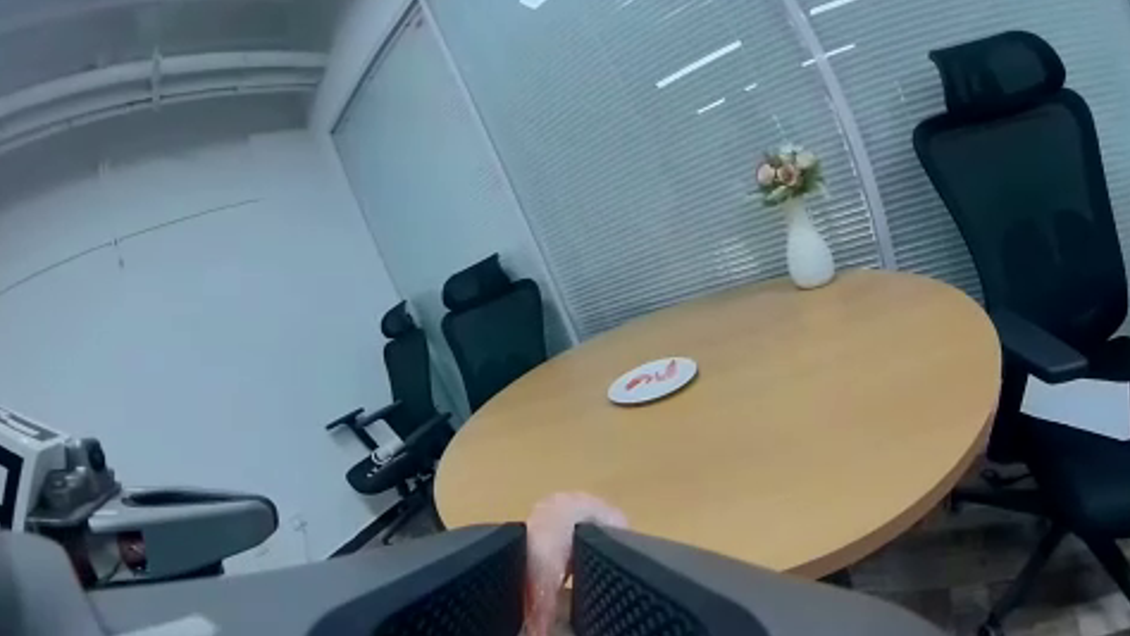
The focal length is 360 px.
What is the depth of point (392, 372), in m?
2.028
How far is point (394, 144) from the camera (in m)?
1.593
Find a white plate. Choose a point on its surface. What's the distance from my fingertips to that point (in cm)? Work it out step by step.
Where the fingertips would meet: pixel (527, 518), depth ≈ 10.7 cm
White plate: pixel (659, 377), depth ≈ 59.0 cm
Forward = object depth - fingertip depth = 59.0 - 10.7 = 48.3 cm
Right of the fingertips ≈ 19.0 cm
Down from the fingertips ≈ -0.6 cm
Total distance = sqrt(forward^2 + right^2 + down^2) = sqrt(48.3^2 + 19.0^2 + (-0.6)^2) = 51.9 cm
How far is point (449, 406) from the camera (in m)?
2.209
